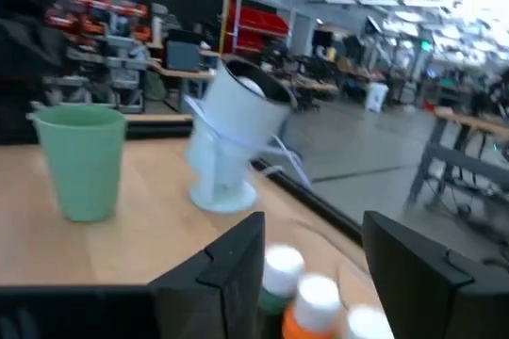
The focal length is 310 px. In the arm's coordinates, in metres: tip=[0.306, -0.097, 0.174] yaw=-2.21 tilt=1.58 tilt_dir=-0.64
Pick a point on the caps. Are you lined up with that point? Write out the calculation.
Caps: at (301, 283)
Going straight down, the gripper lands: below the image
Error right in the image ≈ 0.011 m
Error up in the image ≈ 0.058 m
Image right, in the arm's axes = (cos(yaw), sin(yaw)) = (cos(-2.21), sin(-2.21)) = (-0.597, -0.803)
Image up, in the arm's axes = (-sin(yaw), cos(yaw)) = (0.803, -0.597)
Move = error right × image right + error up × image up = 0.011 × (-0.597, -0.803) + 0.058 × (0.803, -0.597) = (0.040, -0.043) m
Target = tip + move = (0.306, -0.097) + (0.040, -0.043) = (0.346, -0.140) m
Length of the move = √(0.040² + (-0.043)²) = 0.059 m
Lined up (within 0.02 m)? 0.059 ≥ 0.02, so no
